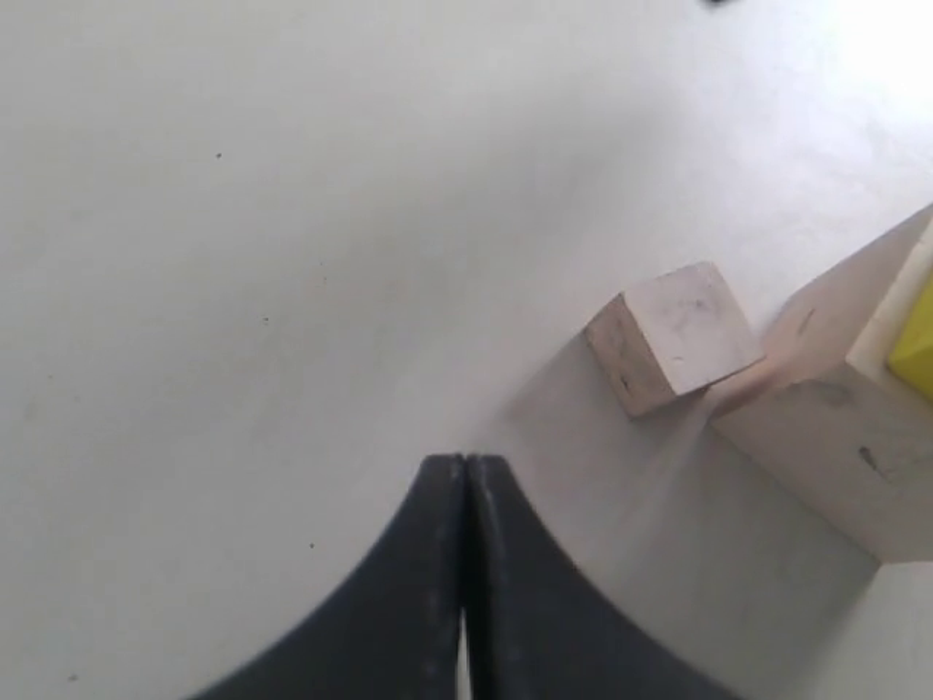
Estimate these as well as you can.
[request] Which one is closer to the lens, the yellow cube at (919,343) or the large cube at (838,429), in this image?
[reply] The yellow cube.
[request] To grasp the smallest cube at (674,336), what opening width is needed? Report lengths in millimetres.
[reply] Approximately 52 mm.
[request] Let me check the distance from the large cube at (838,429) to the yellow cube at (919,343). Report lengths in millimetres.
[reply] Approximately 43 mm.
